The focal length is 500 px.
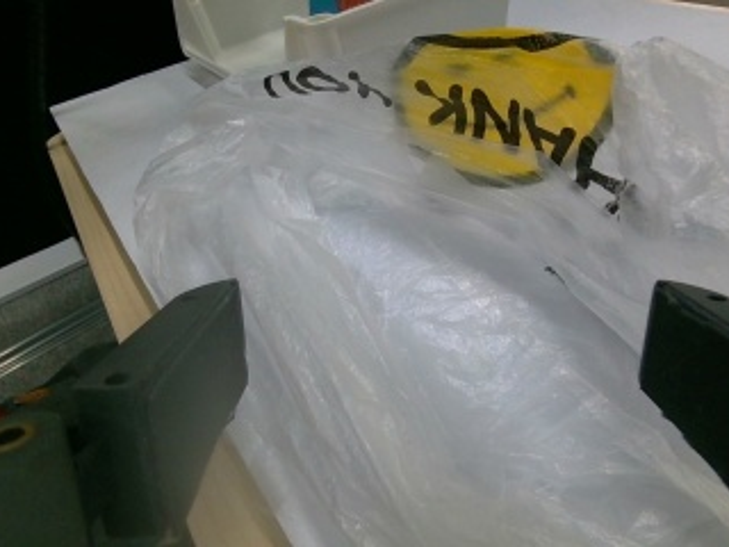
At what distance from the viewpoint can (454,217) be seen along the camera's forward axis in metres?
0.252

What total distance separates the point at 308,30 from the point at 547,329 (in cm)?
21.9

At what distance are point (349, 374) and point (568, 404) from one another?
84 millimetres

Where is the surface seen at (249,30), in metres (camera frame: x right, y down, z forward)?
(-0.127, -0.270, 0.558)

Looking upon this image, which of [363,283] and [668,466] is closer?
[668,466]

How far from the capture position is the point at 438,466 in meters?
0.168

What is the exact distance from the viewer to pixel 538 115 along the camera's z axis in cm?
18.7

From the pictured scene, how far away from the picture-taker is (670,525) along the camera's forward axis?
5.54 inches

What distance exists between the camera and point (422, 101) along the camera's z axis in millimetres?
222

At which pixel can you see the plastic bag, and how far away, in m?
(463,317), 0.213 m

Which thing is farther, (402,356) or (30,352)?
(30,352)

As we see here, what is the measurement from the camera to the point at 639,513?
0.144 metres

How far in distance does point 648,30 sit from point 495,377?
1.225ft

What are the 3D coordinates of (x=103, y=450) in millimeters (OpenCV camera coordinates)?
(-35, 24, 70)

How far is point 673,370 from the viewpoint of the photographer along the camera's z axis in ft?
0.303

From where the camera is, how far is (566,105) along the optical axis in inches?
6.98

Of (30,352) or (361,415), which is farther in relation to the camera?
(30,352)
